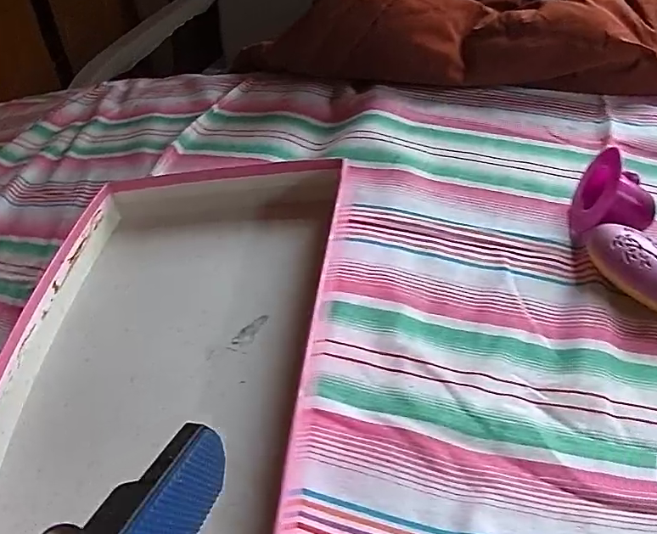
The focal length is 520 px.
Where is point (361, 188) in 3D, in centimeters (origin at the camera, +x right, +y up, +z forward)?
(2.1, 5.2, 34.0)

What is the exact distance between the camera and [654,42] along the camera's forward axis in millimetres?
373

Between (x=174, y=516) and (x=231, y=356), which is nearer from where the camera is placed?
(x=174, y=516)

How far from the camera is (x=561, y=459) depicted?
190mm

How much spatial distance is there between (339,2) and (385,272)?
0.857ft

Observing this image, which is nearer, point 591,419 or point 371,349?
point 591,419

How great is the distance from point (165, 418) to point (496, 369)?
0.16m

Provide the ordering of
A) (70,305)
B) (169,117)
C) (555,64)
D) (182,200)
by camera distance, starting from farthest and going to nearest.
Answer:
(169,117) > (555,64) > (182,200) > (70,305)

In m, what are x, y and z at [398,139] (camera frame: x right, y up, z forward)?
(0.049, 0.093, 0.372)

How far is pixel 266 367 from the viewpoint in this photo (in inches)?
9.85

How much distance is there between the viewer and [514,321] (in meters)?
0.25

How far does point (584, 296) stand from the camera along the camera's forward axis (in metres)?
0.25

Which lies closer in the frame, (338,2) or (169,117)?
(338,2)

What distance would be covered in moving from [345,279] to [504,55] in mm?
250

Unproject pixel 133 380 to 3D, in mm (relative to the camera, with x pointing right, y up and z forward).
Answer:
(-106, -59, 261)

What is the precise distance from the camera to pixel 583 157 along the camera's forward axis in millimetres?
335

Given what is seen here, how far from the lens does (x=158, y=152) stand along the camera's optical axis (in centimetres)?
44.2

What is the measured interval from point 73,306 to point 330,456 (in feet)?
0.67

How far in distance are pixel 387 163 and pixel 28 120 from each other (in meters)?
0.56

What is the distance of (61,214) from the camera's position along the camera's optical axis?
1.361ft

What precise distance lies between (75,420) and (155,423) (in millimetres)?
54

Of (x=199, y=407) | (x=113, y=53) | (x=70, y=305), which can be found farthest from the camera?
(x=113, y=53)

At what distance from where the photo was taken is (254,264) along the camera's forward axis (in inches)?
12.02
